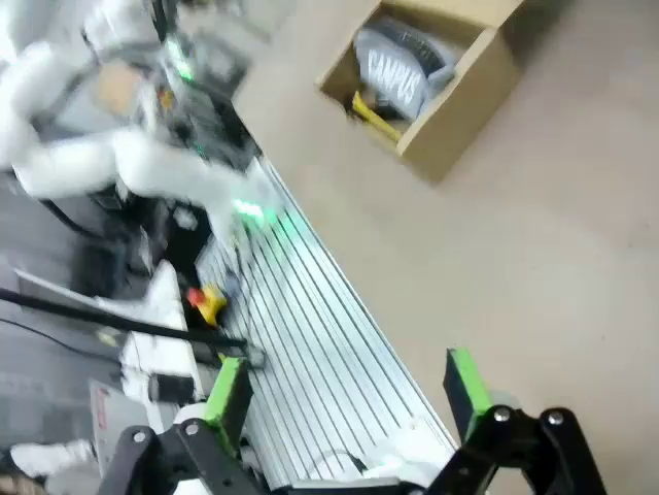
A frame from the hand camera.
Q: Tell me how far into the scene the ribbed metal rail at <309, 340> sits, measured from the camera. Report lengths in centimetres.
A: Close to 73.5 cm.
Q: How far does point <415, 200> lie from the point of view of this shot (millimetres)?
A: 460 mm.
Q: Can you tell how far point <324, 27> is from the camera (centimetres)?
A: Maybe 72.5 cm.
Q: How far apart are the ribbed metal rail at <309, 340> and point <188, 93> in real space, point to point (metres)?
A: 1.913 m
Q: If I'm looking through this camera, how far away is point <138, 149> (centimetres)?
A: It's 69.9 cm away.
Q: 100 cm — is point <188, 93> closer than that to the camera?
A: No.
